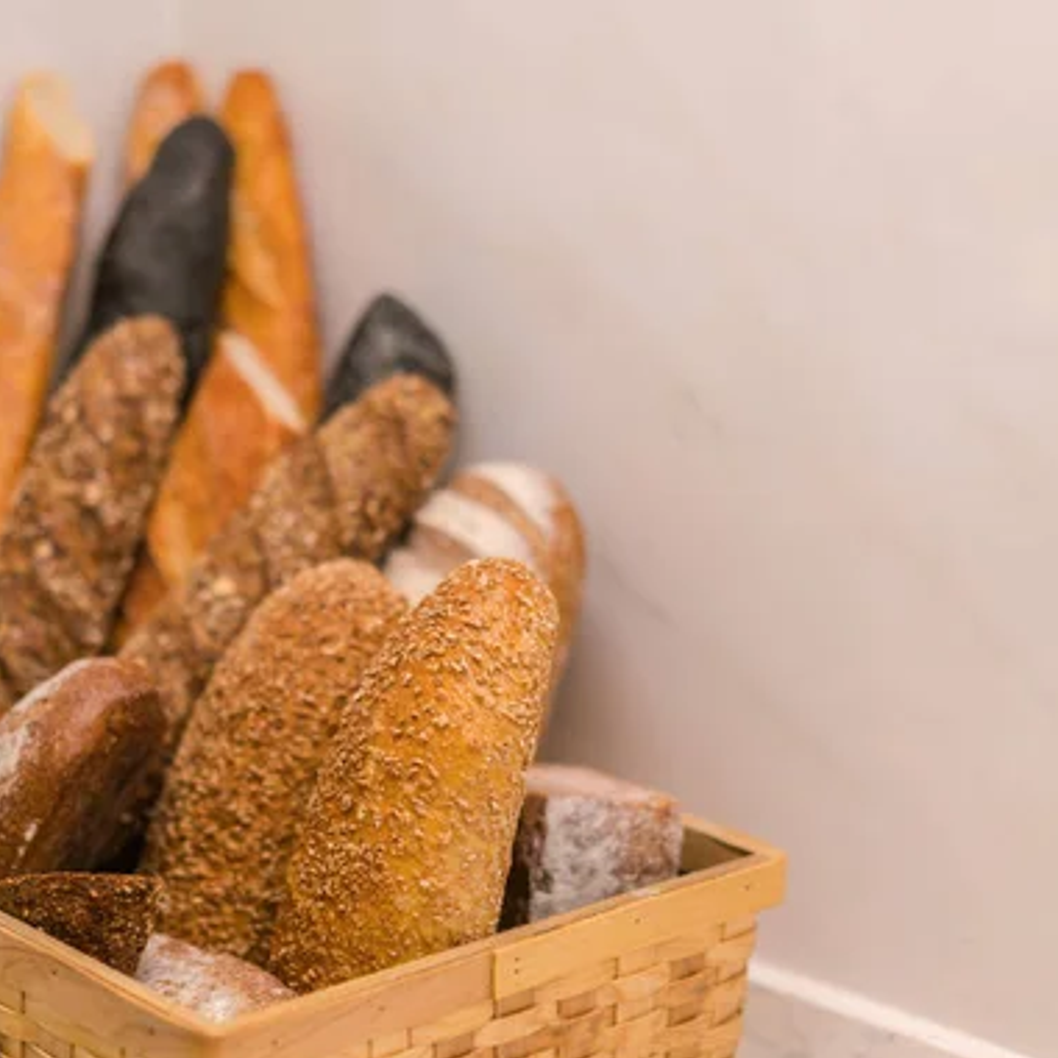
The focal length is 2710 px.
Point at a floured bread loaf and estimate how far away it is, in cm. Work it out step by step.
Position in the image: (421, 786)
Opposite edges: (321, 987), (516, 563)
Size in the image = sqrt((516 - 321)**2 + (987 - 563)**2) = 467 px
True size ~ 17.4 cm
Depth = focal length * true size / size in the image = 2710 * 17.4 / 467 = 101.0 cm
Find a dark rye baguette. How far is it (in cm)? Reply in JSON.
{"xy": [59, 541], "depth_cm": 125.7}
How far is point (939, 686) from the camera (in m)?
1.121
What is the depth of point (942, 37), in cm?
109.0
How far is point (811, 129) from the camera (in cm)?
113.5
